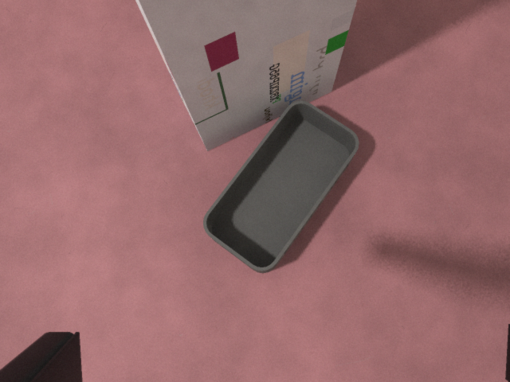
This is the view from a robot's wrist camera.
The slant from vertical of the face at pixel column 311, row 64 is 0°.
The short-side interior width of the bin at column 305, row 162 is 4.9 centimeters.
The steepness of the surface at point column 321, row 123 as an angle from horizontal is 90°.
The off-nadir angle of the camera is 14°.
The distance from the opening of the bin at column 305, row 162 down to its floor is 2.5 centimeters.
